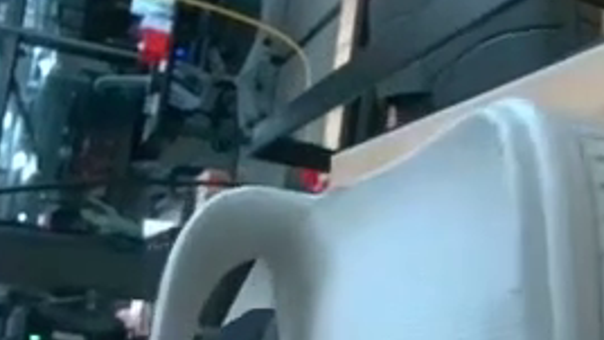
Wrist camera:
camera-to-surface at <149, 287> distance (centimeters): 60
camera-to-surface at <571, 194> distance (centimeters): 10
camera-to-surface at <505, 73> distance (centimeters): 38
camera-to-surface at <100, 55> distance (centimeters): 481
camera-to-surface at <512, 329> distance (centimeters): 10
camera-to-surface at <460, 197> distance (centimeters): 12
